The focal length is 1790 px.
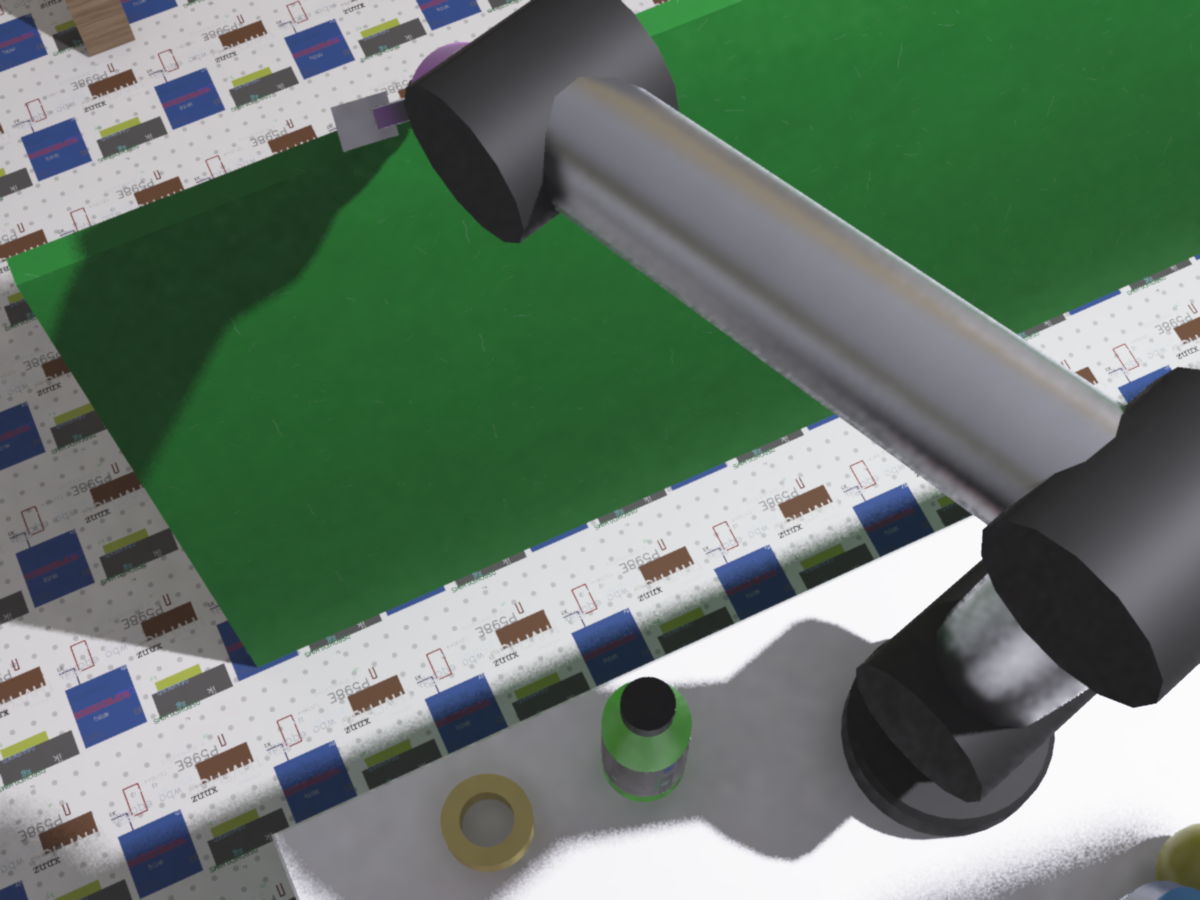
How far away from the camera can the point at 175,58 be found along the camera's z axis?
2.098 meters

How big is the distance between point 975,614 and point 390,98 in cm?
138.6

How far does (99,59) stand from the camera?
82.61 inches

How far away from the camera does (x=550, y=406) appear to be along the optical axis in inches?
61.71

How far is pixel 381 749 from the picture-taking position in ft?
5.815

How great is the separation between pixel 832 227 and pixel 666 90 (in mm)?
138

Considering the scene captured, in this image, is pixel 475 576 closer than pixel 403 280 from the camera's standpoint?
No

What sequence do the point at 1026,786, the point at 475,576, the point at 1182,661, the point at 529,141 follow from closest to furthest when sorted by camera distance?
the point at 1182,661 → the point at 529,141 → the point at 1026,786 → the point at 475,576

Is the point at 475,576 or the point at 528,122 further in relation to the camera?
the point at 475,576

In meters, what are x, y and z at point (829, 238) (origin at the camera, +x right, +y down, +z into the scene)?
(0.099, -0.092, 0.777)

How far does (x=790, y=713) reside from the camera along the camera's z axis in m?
1.087

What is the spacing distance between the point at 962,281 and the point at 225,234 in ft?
2.811

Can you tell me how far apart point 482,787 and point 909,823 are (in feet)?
0.821

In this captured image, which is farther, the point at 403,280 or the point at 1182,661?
the point at 403,280

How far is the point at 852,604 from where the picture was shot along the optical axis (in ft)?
3.655

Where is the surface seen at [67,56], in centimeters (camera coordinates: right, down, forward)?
(-62.3, -46.1, 210.0)

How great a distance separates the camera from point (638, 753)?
977 millimetres

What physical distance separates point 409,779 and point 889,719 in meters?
0.294

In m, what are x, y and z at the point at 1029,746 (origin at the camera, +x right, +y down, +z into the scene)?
(0.222, 0.153, 0.928)

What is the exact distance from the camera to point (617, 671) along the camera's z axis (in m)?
1.803

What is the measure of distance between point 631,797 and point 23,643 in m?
0.968

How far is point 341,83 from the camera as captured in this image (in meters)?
2.084

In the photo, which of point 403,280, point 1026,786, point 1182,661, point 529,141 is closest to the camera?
point 1182,661
